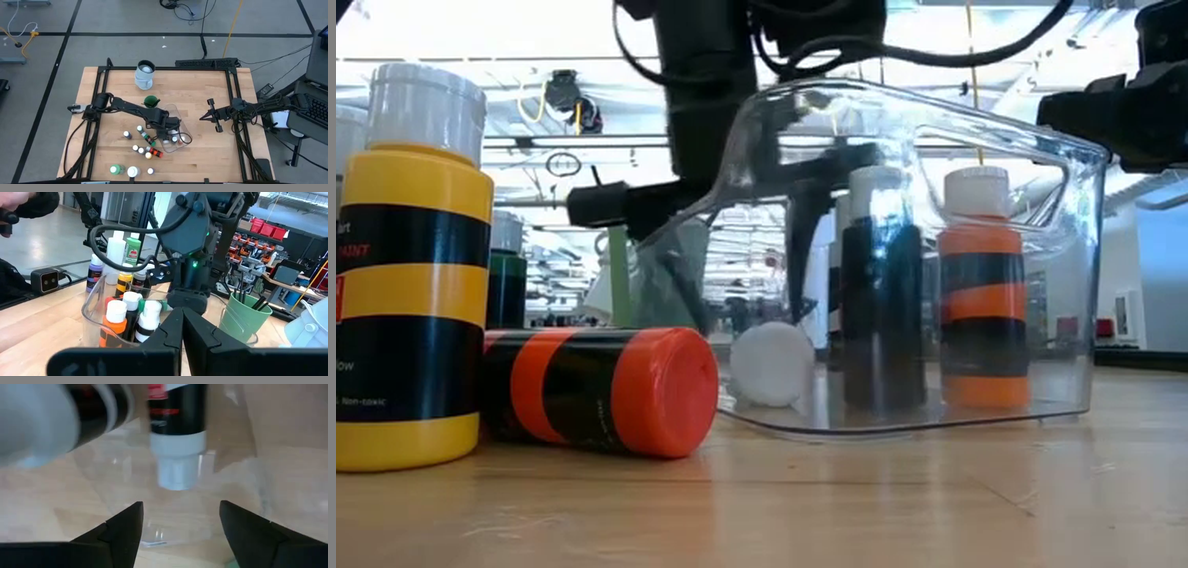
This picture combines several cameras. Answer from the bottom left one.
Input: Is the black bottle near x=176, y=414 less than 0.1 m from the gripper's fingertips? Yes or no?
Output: Yes.
